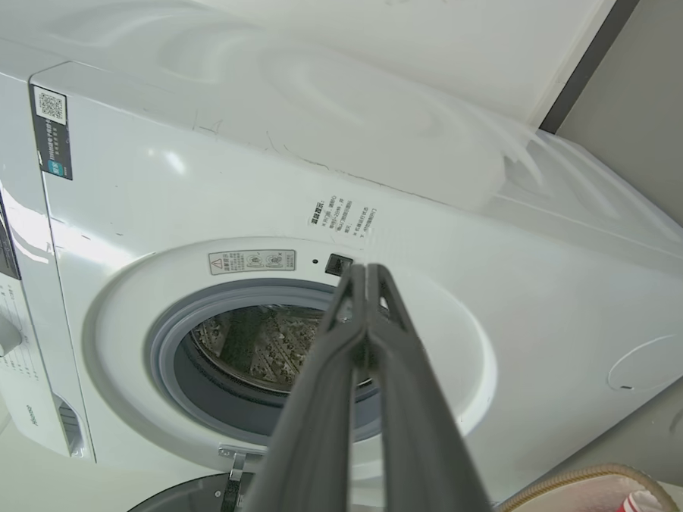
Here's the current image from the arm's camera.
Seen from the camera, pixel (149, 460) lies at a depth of 58.6 cm.
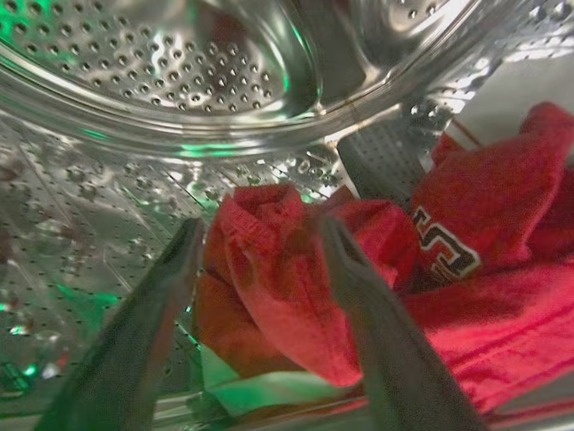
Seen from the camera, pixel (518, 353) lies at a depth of 13.8 cm.
